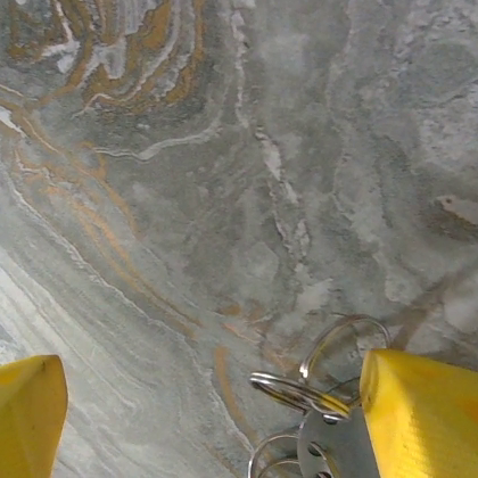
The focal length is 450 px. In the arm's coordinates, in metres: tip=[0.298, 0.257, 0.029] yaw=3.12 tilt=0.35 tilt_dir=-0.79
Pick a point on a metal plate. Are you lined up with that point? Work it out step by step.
Metal plate: at (345, 443)
Going straight down, the gripper lands at: (228, 341)
Offset right in the picture: about 0.029 m
Offset up in the picture: about -0.024 m
Picture right, in the arm's axes = (cos(yaw), sin(yaw)) = (cos(3.12), sin(3.12)) = (-1.000, 0.022)
Picture up, in the arm's axes = (-sin(yaw), cos(yaw)) = (-0.022, -1.000)
Move = offset right * picture right + offset up * picture up = 0.029 * (-1.000, 0.022) + (-0.024) * (-0.022, -1.000) = (-0.028, 0.025) m
Goal = tip + move = (0.298, 0.257) + (-0.028, 0.025) = (0.270, 0.282) m
Length of the move = sqrt((-0.028)^2 + 0.025^2) = 0.038 m
Lined up (within 0.02 m)? 0.038 >= 0.02, so no
